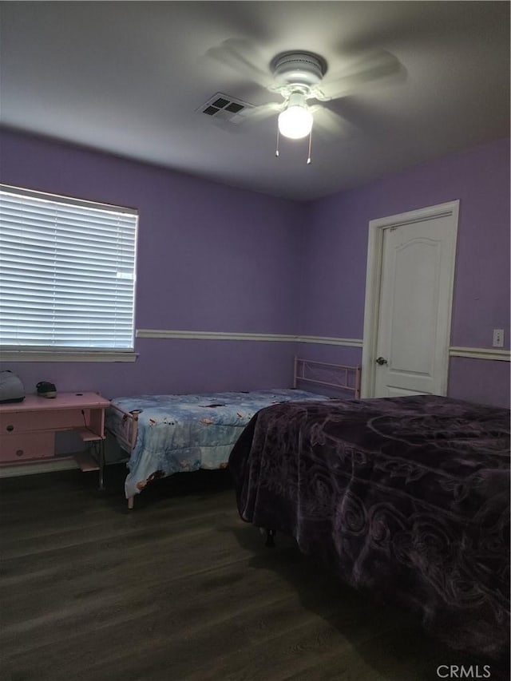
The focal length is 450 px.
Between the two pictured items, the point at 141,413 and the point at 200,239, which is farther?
the point at 200,239

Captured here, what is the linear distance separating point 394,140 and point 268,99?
97 cm

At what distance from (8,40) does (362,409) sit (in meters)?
2.39

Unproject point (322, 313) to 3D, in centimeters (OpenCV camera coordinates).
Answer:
(66, -27, 439)

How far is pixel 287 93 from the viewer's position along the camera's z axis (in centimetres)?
233

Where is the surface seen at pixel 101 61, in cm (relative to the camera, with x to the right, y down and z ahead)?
(-76, -137, 220)

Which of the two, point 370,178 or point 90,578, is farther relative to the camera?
point 370,178

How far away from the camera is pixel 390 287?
3742 mm

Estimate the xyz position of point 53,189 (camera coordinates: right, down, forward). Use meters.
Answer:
(-1.51, -1.13, 3.35)

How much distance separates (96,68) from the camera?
226cm

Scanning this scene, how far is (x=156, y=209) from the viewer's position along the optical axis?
12.4 feet

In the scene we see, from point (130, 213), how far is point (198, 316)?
1.04 meters

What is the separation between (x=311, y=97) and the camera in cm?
246

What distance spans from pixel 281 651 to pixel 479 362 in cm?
219

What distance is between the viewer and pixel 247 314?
434cm

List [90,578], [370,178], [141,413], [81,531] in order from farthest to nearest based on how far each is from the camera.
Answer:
1. [370,178]
2. [141,413]
3. [81,531]
4. [90,578]

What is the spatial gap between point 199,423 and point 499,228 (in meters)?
2.34

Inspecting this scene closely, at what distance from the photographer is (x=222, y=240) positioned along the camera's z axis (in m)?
4.16

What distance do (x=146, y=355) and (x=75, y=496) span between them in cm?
126

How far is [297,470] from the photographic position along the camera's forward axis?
1.98 meters

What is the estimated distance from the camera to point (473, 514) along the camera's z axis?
1258 millimetres

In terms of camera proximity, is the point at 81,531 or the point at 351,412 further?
the point at 81,531

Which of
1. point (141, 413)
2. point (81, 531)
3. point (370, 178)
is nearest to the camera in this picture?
point (81, 531)
